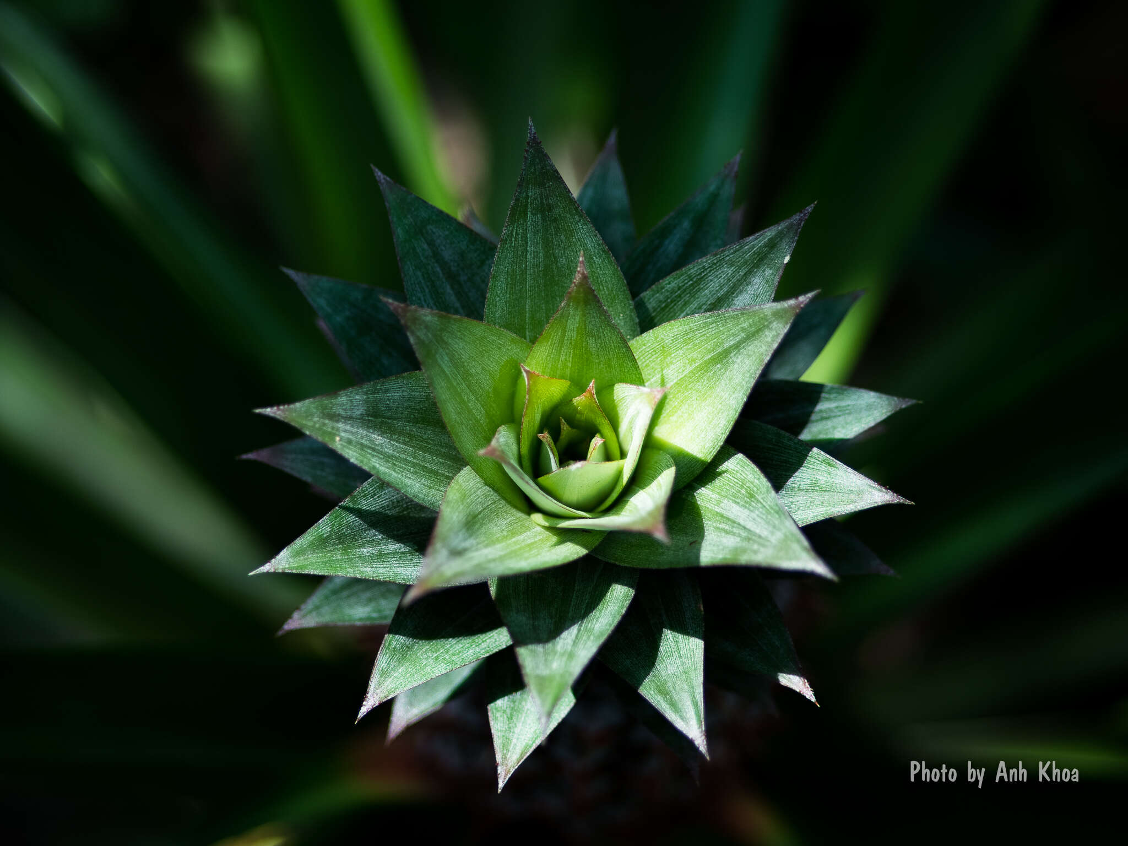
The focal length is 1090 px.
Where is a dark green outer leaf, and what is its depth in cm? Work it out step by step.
Position in the image: (549, 254)
Edges: (529, 125), (552, 373)
Size in pixels = √((552 − 529)² + (373 − 125)²) = 249 px
Physical size ≈ 4.8 cm
Depth = focal length × physical size / size in pixels = 1090 × 4.8 / 249 = 21.0 cm
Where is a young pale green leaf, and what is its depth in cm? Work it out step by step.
Position in the image: (721, 526)
Edges: (608, 535), (793, 521)
Size in pixels = √((793 − 608)² + (535 − 521)²) = 186 px
Physical size ≈ 3.3 cm
Depth = focal length × physical size / size in pixels = 1090 × 3.3 / 186 = 19.3 cm
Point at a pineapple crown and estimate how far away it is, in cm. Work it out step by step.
Position in the image: (574, 456)
Edges: (286, 627), (854, 298)
Size in pixels = √((854 − 286)² + (627 − 298)²) = 656 px
Physical size ≈ 12.4 cm
Depth = focal length × physical size / size in pixels = 1090 × 12.4 / 656 = 20.6 cm
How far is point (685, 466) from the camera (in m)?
0.201
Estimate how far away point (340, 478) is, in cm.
23.0
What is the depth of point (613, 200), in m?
0.252
